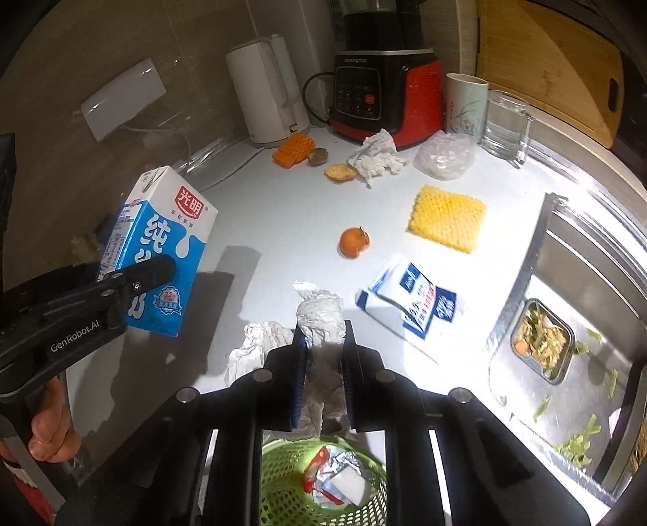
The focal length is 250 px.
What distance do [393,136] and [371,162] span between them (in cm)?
8.8

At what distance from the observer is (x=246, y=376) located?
0.078 metres

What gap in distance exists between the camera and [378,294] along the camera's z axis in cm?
24.3

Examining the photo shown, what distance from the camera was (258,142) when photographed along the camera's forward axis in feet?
1.662

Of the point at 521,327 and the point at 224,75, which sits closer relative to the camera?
the point at 521,327

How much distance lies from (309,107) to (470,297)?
51.0cm

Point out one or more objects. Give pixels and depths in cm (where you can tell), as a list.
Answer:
- food box (542, 340)
- white kettle (267, 93): 40.8 cm
- orange foam net (294, 149)
- flattened carton (409, 304): 22.7 cm
- counter (283, 211): 36.3 cm
- paper cup (465, 103): 32.9 cm

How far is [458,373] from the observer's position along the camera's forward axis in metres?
0.189

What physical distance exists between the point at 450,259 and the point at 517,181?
24.3 centimetres

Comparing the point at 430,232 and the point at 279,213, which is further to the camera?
the point at 279,213

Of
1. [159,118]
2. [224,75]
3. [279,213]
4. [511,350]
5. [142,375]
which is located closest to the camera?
[511,350]

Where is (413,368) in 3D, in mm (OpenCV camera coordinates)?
(83, 93, 202)

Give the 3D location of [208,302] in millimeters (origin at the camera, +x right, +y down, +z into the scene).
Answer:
(-143, 46, 289)

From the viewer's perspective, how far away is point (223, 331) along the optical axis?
0.856 ft

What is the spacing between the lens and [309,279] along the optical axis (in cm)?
28.1

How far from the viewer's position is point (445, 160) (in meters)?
0.324

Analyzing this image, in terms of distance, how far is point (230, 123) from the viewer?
55.6 cm

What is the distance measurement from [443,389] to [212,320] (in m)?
0.260
